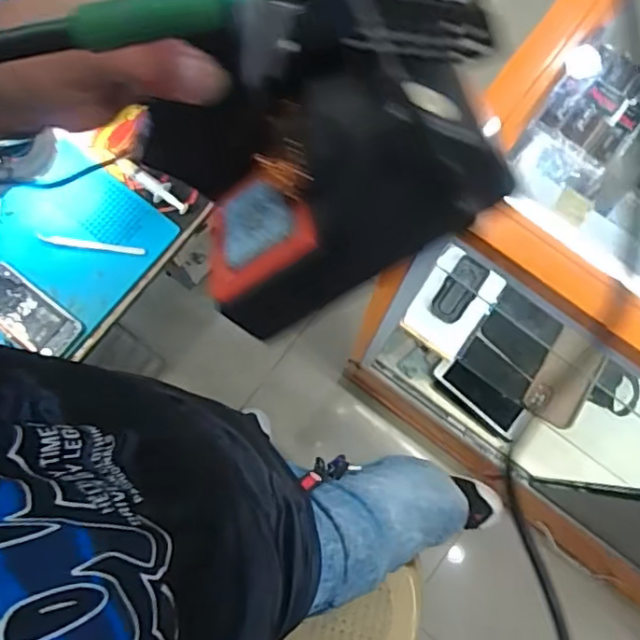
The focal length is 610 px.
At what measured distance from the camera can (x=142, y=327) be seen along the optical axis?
60.77 inches

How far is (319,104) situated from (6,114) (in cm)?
15.8

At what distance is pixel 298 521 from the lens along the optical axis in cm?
60.4

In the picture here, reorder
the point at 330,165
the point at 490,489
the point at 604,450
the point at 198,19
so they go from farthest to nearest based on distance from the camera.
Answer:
the point at 490,489 > the point at 604,450 > the point at 330,165 > the point at 198,19

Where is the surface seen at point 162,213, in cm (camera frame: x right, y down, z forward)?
(-22.0, -14.9, 85.8)

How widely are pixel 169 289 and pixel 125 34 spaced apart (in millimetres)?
1380

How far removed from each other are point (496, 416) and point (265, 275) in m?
1.017

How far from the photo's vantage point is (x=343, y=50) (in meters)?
0.199

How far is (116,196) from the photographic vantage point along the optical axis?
855 millimetres

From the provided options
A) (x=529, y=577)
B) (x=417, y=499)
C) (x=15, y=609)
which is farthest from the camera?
(x=529, y=577)

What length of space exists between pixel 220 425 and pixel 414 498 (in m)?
0.315

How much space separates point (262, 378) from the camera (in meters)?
1.538

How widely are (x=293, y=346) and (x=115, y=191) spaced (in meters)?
0.746

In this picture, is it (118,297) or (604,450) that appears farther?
(604,450)

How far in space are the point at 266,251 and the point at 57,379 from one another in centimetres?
24.5

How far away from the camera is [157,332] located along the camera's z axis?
1.547 m

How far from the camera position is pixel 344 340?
4.899ft

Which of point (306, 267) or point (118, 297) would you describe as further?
point (118, 297)

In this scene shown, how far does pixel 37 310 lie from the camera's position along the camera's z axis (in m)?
0.828

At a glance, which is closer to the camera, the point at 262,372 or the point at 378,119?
the point at 378,119

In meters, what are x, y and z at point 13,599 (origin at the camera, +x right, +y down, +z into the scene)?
(-0.127, 0.115, 0.254)

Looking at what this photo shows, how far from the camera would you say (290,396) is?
152.2cm

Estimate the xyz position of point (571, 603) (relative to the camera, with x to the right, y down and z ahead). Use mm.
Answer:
(617, 695, 1507)
